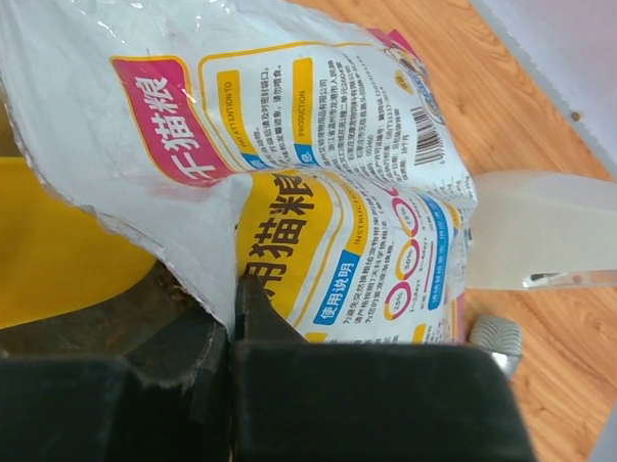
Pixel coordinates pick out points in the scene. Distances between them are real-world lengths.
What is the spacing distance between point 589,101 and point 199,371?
59.5 centimetres

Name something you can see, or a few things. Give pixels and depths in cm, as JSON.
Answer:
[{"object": "crinkly yellow-and-white foil bag", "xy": [307, 136], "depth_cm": 17.9}]

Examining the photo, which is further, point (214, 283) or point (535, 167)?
point (535, 167)

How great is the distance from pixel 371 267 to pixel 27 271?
0.13 meters

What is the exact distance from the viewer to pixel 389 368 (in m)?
0.03

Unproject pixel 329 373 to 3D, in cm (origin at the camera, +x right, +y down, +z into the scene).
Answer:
(0.1, 1.1, 3.3)

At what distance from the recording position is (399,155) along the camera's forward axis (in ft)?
0.64

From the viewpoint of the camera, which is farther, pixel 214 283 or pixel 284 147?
pixel 284 147

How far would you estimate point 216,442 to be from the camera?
79 mm

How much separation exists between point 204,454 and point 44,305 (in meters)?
0.12

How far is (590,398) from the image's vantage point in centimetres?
55.9

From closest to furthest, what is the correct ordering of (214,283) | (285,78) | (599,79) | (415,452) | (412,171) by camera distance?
(415,452), (214,283), (285,78), (412,171), (599,79)

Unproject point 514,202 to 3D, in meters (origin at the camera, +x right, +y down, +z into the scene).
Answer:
(0.176, -0.025, 0.402)

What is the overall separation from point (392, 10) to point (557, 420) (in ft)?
1.59

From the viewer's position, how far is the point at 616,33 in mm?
451

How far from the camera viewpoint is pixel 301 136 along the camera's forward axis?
0.585ft

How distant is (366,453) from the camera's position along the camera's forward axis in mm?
30

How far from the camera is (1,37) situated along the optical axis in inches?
4.69
